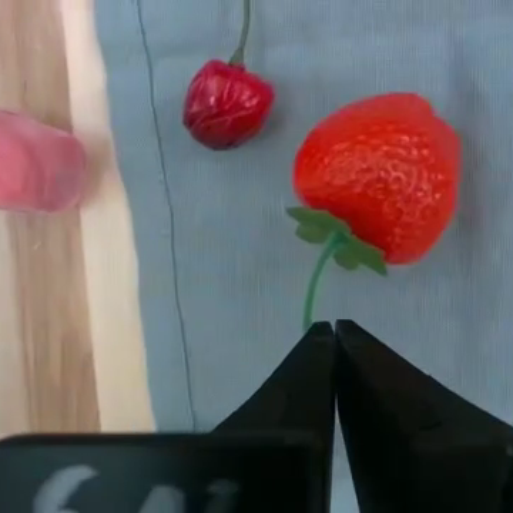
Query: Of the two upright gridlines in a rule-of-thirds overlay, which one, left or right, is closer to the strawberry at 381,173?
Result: Right.
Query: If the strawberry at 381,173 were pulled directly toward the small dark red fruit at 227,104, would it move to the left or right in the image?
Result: Left.
